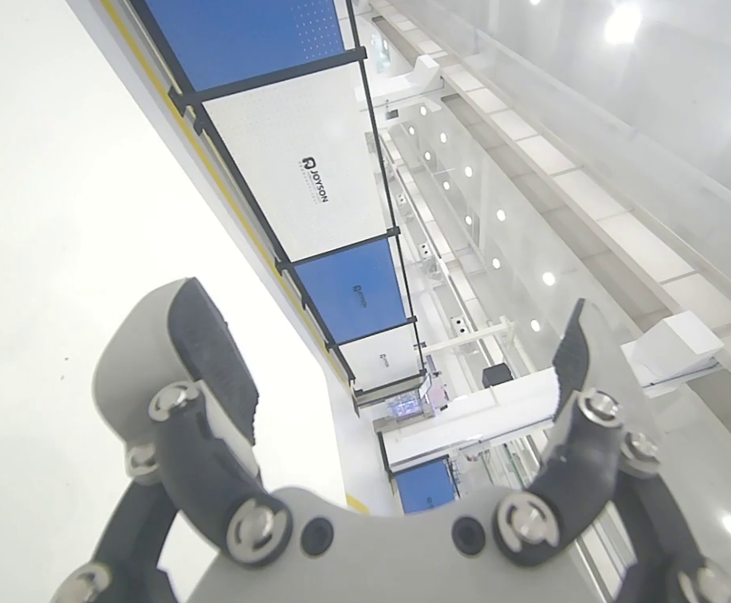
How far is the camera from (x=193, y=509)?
0.071 meters

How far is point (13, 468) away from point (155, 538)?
0.149m

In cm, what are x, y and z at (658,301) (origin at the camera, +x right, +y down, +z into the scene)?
(257.4, -0.1, 295.9)

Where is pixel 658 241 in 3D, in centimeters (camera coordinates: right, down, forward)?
(250.1, -51.0, 284.5)

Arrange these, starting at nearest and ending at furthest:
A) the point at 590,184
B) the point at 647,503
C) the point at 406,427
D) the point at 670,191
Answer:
the point at 647,503
the point at 670,191
the point at 590,184
the point at 406,427

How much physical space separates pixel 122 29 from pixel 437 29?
533.0cm

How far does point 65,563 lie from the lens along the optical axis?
0.599 feet

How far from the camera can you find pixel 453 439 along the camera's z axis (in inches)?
150.30

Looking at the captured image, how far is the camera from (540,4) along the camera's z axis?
3377mm

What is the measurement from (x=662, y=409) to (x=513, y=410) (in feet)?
4.285

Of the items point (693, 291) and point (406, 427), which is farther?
point (406, 427)

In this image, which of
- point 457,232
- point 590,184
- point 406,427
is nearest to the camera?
point 590,184

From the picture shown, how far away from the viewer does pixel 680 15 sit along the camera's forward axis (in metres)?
2.194

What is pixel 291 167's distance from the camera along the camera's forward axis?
1834mm

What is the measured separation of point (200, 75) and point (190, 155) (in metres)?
0.513

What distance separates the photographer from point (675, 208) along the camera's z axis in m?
2.719

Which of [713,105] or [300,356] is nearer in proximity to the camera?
[300,356]

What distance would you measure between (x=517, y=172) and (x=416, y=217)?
5.586 feet

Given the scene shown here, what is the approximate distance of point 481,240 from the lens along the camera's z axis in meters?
5.419

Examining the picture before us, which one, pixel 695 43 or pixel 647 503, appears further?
pixel 695 43

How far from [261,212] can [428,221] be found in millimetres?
4214

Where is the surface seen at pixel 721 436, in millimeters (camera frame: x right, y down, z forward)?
(2778, 1057, 2609)

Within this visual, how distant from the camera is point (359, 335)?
3.118 metres
